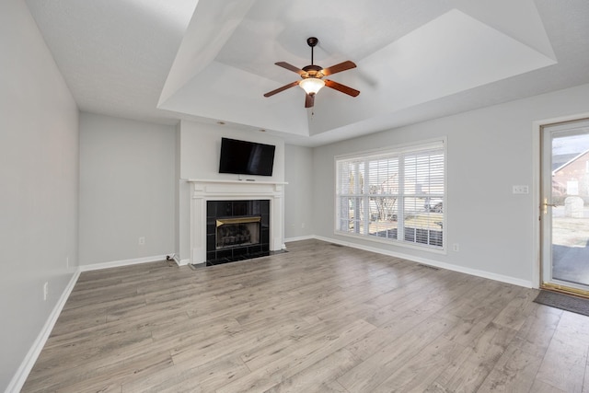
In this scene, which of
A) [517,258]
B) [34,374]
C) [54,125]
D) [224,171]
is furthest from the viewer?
[224,171]

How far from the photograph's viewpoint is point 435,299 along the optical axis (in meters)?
2.80

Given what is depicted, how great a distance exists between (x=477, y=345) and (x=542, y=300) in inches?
61.1

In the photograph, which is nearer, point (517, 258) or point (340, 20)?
point (340, 20)

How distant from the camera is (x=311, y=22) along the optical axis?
2.70 m

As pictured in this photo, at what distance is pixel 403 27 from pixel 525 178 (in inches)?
96.8

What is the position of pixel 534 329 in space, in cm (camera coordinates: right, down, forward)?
(214, 118, 220)

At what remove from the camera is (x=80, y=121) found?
147 inches

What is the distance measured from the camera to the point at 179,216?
4195 millimetres

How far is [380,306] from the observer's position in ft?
8.61

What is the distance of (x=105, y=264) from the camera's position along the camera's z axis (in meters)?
3.91

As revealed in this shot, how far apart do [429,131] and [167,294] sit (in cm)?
455

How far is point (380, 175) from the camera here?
5.04 meters

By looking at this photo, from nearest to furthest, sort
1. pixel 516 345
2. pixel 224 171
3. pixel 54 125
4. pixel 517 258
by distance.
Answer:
pixel 516 345 → pixel 54 125 → pixel 517 258 → pixel 224 171

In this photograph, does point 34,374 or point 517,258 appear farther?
point 517,258

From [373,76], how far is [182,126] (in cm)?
308

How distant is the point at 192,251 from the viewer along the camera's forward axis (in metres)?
4.14

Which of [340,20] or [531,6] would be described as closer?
[531,6]

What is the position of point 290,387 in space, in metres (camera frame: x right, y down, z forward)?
(-0.03, 1.20, 1.55)

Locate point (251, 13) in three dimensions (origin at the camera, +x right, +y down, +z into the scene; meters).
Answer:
(-0.45, -1.92, 2.58)

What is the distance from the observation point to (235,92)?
13.1ft

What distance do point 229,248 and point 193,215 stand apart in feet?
2.95

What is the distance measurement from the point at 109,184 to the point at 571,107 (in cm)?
636
